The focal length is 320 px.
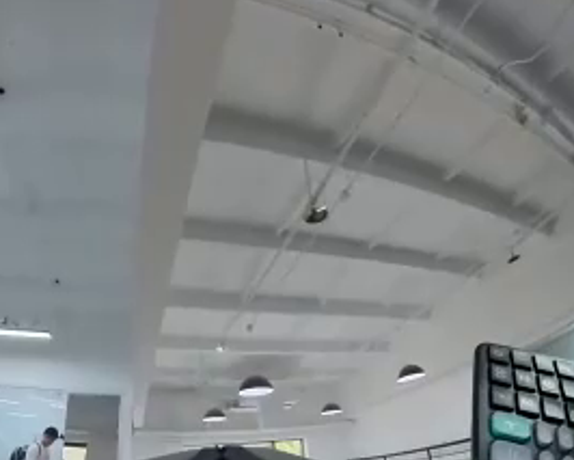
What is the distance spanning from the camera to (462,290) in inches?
249.38

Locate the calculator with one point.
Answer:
(555, 426)

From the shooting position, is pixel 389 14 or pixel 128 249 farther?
pixel 128 249

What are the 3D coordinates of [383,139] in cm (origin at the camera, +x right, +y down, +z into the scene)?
(87.6, -82.9, 301.0)

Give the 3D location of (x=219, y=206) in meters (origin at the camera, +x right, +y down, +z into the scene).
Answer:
(-0.751, -0.279, 3.624)

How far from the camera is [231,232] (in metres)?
3.91

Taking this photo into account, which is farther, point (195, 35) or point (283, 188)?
point (283, 188)

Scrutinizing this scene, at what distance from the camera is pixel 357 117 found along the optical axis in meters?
2.94

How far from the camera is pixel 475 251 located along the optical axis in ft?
17.22

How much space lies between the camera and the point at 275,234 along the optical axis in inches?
163.90

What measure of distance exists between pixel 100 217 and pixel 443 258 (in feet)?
16.78

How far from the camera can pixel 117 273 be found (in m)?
4.04

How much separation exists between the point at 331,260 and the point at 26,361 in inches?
205.60

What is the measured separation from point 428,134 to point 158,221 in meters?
2.82

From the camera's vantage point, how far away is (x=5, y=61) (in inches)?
70.55

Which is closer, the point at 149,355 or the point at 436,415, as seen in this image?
the point at 149,355

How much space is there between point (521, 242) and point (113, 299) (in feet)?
21.74

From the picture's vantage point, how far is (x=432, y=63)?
2394 millimetres
